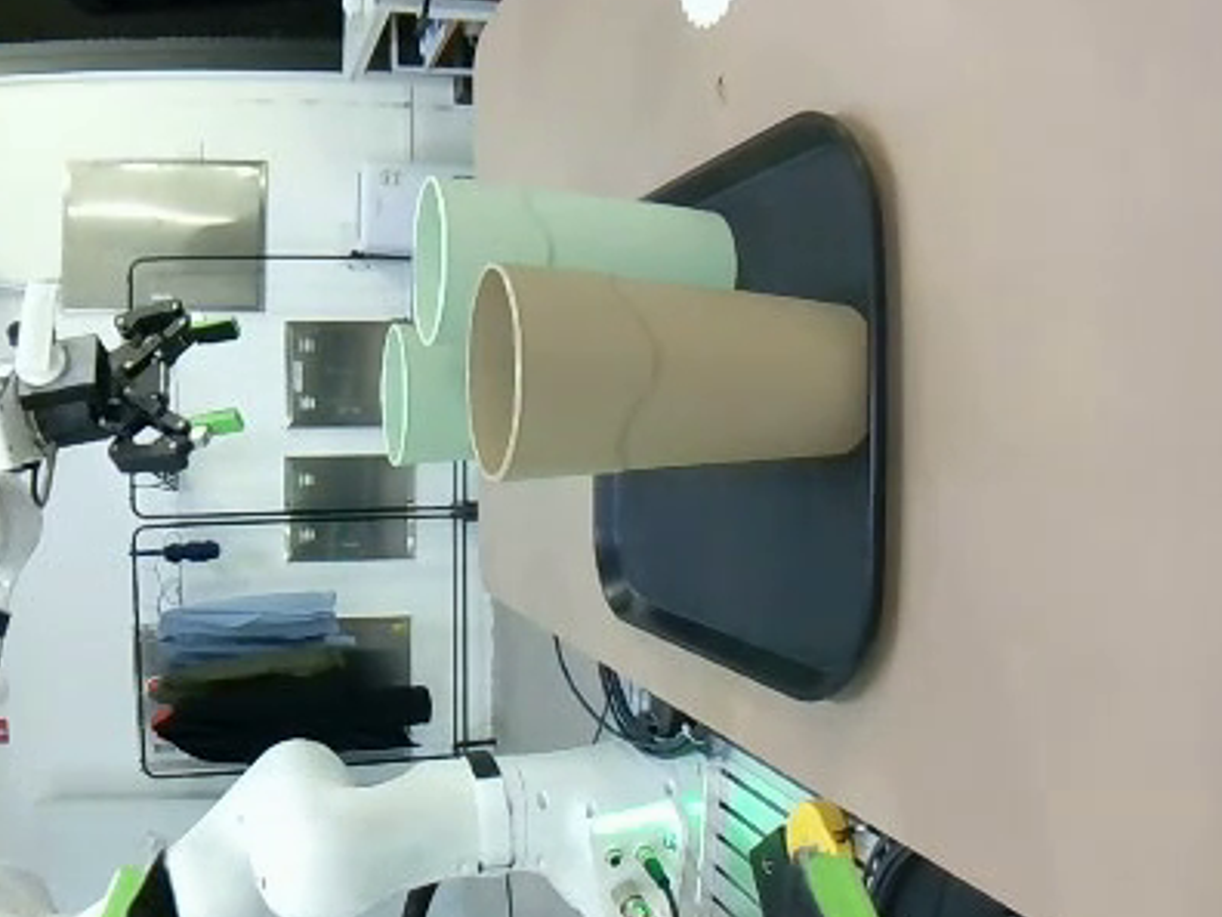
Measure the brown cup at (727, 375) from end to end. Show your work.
Actual size ~ 16.9 cm
Opposite edges: (467, 375), (868, 375)
Size in pixels = 868 - 467 = 401 px
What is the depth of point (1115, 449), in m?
0.309
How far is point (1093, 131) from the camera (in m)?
0.300
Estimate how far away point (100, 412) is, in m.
0.833
